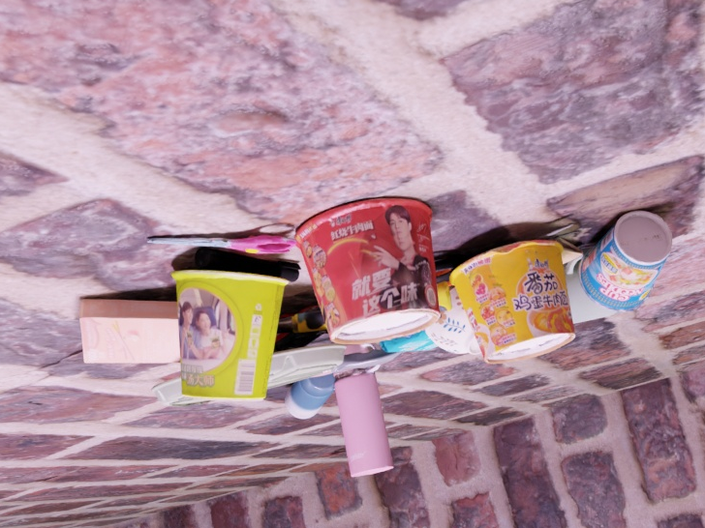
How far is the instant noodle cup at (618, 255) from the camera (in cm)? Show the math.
Edge pixels: (664, 220), (594, 301)
Actual size across the line of sight ≈ 12.9 cm
Apparent size = √((664 − 594)² + (301 − 220)²) = 107 px
Focal length ≈ 890 px
Distance from the camera = focal length × actual size / apparent size = 890 × 12.9 / 107 = 107.3 cm
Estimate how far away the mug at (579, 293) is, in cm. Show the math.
Edge pixels: (582, 258), (596, 319)
Actual size across the line of sight ≈ 8.3 cm
Apparent size = √((596 − 582)² + (319 − 258)²) = 63 px
Distance from the camera = focal length × actual size / apparent size = 890 × 8.3 / 63 = 117.3 cm
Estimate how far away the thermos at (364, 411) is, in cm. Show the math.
Edge pixels: (349, 345), (372, 474)
Actual size across the line of sight ≈ 19.9 cm
Apparent size = √((372 − 349)² + (474 − 345)²) = 131 px
Distance from the camera = focal length × actual size / apparent size = 890 × 19.9 / 131 = 135.2 cm
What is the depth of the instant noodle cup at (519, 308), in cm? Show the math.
Edge pixels: (448, 282), (564, 251)
Actual size across the line of sight ≈ 13.9 cm
Apparent size = √((564 − 448)² + (282 − 251)²) = 120 px
Distance from the camera = focal length × actual size / apparent size = 890 × 13.9 / 120 = 103.1 cm
